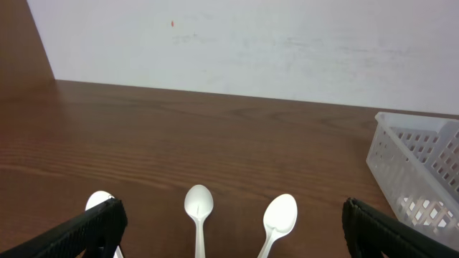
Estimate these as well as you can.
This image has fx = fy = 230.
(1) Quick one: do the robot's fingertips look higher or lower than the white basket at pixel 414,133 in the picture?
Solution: lower
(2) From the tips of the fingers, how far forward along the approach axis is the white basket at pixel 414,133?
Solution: 25.6 centimeters
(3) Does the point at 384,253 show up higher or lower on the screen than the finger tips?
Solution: lower
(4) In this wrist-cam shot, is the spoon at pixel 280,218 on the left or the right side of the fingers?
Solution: right
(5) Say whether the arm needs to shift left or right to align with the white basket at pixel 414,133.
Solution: right
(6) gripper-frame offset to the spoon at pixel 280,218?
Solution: right 5.9 centimeters, then down 14.7 centimeters, then forward 13.2 centimeters
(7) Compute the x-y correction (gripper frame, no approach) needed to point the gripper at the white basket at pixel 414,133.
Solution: right 29.1 centimeters, then down 9.5 centimeters
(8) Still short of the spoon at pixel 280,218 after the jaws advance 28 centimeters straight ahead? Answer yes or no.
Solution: no
